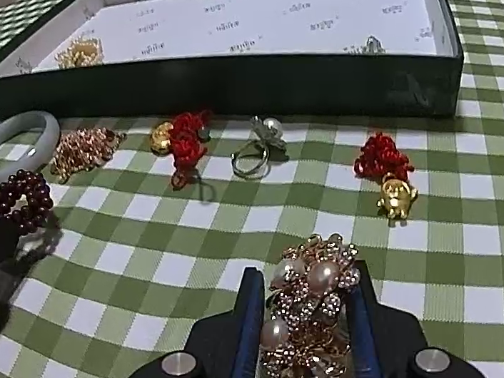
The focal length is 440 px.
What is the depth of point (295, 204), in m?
0.18
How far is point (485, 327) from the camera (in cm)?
12.8
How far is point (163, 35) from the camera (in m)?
0.32
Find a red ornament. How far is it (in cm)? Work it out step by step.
Location: (378, 161)
Edge pixels: (361, 150), (408, 173)
Apparent size = √((408 − 361)² + (173 − 150)²) = 52 px
Physical size ≈ 2.2 cm
Depth = focal length × physical size / apparent size = 440 × 2.2 / 52 = 18.6 cm
